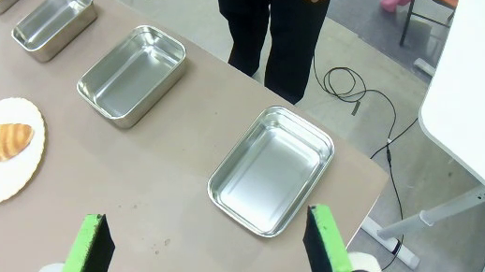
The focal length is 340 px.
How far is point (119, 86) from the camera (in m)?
0.621
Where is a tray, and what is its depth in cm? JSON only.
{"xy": [263, 181], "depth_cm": 52.4}
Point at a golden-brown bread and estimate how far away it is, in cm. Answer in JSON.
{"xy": [5, 141], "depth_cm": 56.3}
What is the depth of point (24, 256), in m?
0.510
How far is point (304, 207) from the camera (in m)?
0.503
